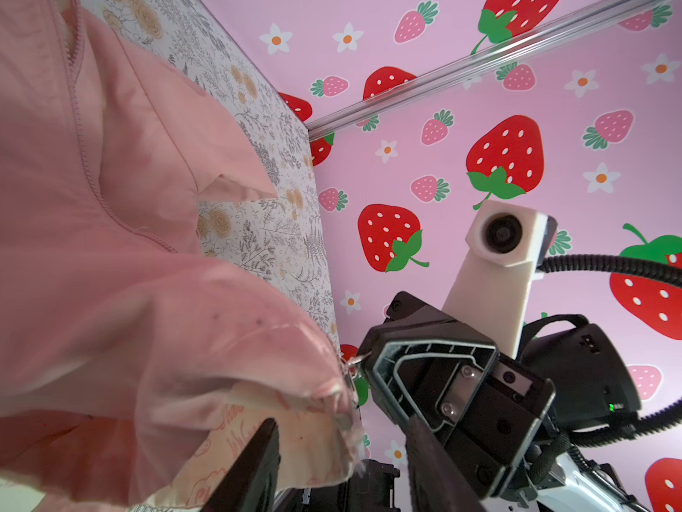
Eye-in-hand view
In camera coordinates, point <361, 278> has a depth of 78.1 centimeters.
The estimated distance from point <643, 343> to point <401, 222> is 54.6 centimeters.
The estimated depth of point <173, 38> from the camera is 39.8 centimeters.
